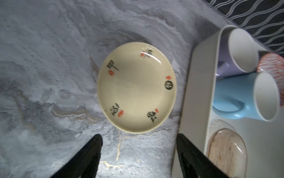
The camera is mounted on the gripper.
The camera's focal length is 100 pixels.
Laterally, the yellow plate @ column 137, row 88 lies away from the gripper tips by 0.3 cm left.
